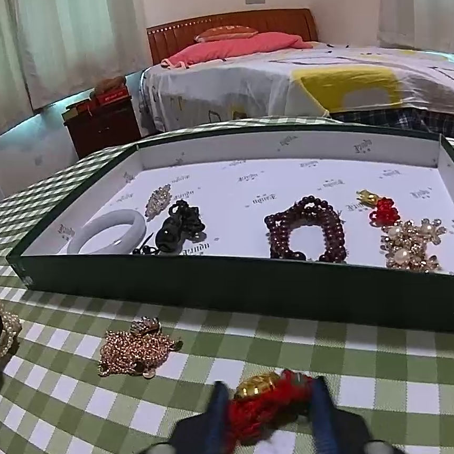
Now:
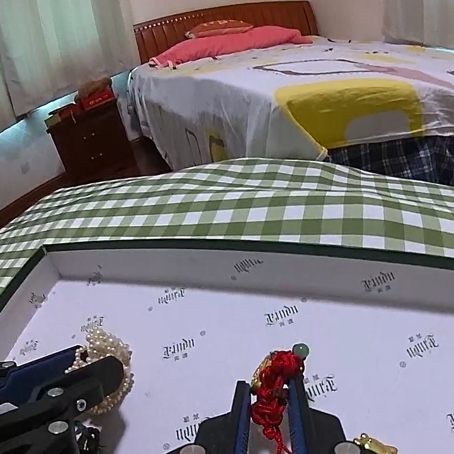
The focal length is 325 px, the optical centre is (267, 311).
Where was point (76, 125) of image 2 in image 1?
[92, 119]
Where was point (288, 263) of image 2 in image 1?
[311, 138]
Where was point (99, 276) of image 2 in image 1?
[180, 161]
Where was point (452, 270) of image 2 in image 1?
[404, 137]
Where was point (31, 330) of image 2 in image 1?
[124, 192]
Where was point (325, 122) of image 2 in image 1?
[328, 93]
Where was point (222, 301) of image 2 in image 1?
[271, 162]
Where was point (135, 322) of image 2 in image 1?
[214, 174]
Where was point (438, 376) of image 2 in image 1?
[403, 183]
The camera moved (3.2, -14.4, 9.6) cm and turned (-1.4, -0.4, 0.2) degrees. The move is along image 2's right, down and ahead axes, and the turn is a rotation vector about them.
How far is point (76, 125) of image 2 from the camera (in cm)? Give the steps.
Same point in image 1: (92, 119)
Lens distortion: too large to triangulate
Estimated depth ≈ 141.9 cm
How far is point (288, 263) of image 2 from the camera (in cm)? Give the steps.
Same point in image 1: (311, 138)
Lens distortion: too large to triangulate
Estimated depth ≈ 17.1 cm
